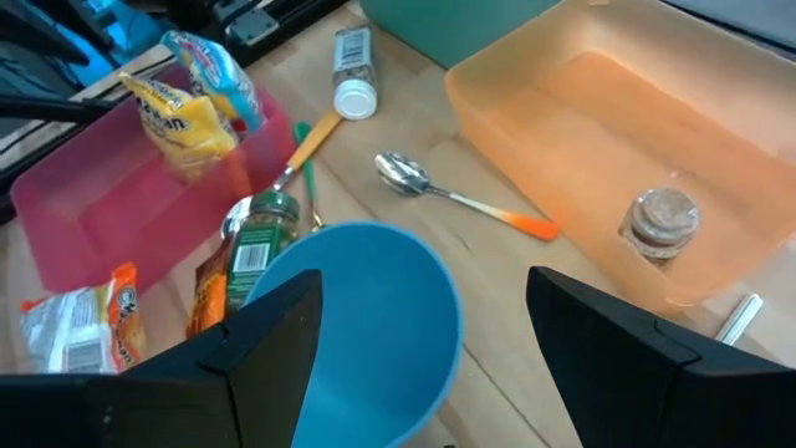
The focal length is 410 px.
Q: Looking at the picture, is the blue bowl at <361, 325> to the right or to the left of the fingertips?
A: left
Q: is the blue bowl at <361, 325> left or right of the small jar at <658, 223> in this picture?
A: left
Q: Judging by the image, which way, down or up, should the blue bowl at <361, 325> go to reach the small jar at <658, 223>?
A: up
